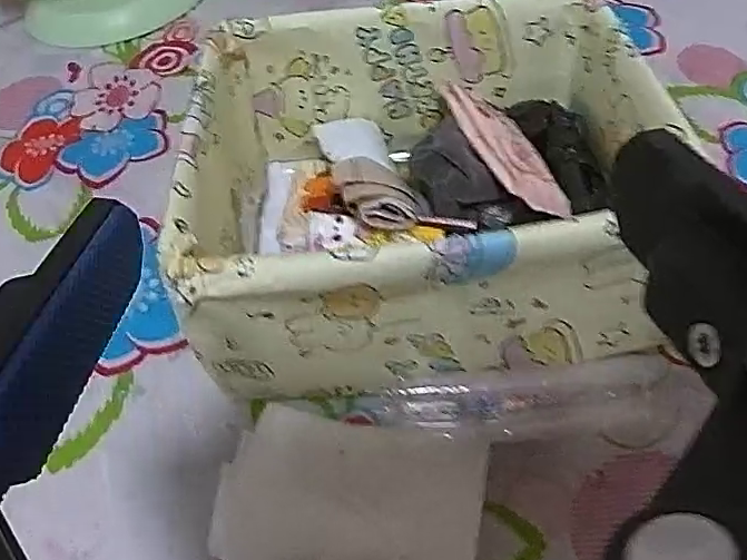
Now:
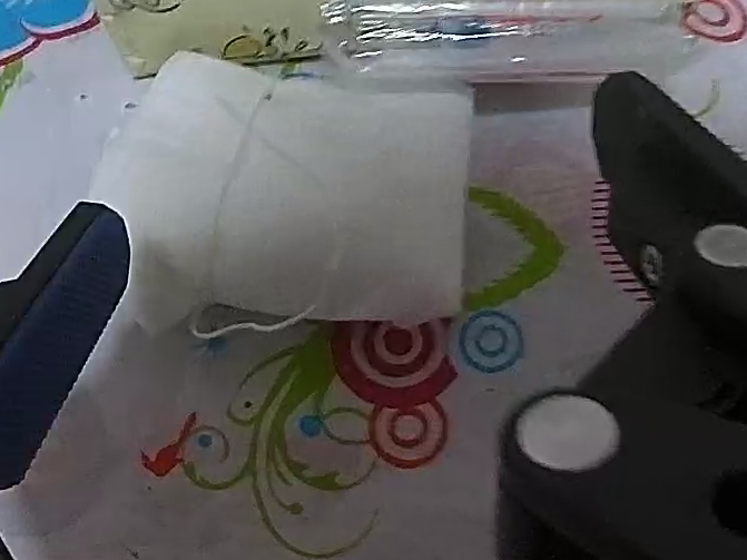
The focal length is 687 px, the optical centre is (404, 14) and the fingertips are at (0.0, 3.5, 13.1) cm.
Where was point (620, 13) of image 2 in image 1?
[601, 383]
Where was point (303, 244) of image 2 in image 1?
out of view
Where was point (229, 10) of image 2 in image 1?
[308, 379]
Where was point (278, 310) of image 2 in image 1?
out of view
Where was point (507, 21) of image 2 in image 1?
[516, 397]
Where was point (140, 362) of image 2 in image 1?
out of view
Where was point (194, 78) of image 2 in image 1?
[286, 436]
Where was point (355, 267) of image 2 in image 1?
out of view
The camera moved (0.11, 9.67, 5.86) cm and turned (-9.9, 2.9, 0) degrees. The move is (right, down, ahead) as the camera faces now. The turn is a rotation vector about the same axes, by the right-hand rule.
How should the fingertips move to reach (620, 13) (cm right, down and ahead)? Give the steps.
In image 1: (601, 383)
Lens distortion: too large to triangulate
Estimated depth: about 18.4 cm
Right of the camera: about 6.0 cm
Down from the camera: about 0.0 cm
From the fingertips = (right, down, depth) - fingertips = (6.0, 0.0, 18.4) - (0.0, 3.5, 13.1) = (6.0, -3.5, 5.3) cm
Between the fingers? no
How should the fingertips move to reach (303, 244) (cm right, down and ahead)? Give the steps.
In image 1: out of view, so can't triangulate
Estimated depth: about 13.5 cm
Right of the camera: about -2.1 cm
Down from the camera: about 4.7 cm
From the fingertips = (right, down, depth) - fingertips = (-2.1, 4.7, 13.5) - (0.0, 3.5, 13.1) = (-2.1, 1.2, 0.4) cm
Between the fingers? maybe
